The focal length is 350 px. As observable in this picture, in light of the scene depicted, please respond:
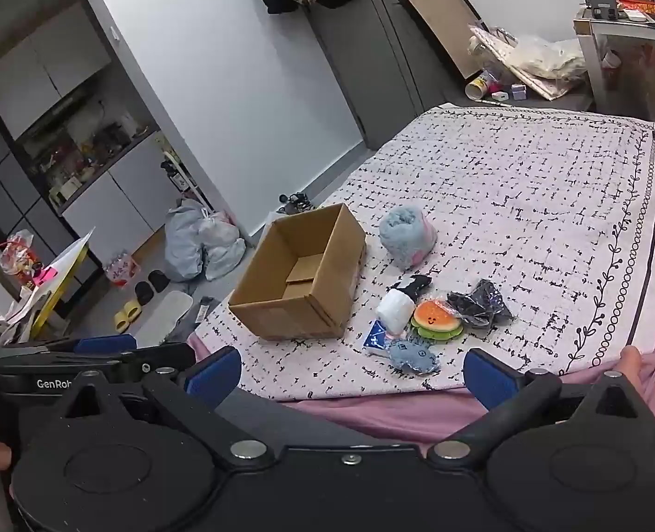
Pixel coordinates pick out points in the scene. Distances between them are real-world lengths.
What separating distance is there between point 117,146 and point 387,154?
235.1 centimetres

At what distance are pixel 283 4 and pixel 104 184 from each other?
5.630 feet

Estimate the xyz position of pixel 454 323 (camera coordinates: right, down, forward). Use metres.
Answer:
(0.141, 0.065, 0.366)

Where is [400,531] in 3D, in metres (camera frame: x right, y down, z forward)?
(0.009, 0.037, 0.037)

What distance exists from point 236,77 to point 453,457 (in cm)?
165.7

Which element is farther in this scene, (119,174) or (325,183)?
(119,174)

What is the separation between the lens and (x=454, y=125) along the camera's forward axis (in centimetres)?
75.9

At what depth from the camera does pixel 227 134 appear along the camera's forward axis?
1.445m

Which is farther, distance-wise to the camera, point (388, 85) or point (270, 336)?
point (388, 85)

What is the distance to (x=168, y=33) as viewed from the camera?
1.110 m

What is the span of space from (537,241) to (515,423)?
41.3 cm

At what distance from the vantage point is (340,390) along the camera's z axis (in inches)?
15.24

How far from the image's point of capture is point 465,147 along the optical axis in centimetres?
66.4

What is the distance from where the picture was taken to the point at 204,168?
4.690 ft

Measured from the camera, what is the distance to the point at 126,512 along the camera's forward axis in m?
0.035

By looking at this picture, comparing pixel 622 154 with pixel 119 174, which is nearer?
pixel 622 154

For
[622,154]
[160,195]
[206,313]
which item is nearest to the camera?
[622,154]

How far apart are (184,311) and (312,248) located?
1168 millimetres

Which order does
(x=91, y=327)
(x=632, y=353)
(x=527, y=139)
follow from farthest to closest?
(x=91, y=327), (x=527, y=139), (x=632, y=353)

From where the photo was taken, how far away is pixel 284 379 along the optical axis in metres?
0.451

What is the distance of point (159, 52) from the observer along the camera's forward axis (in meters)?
1.121

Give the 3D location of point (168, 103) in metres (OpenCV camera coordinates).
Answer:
(-0.678, -0.676, 1.231)

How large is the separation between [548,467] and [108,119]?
3.104 metres
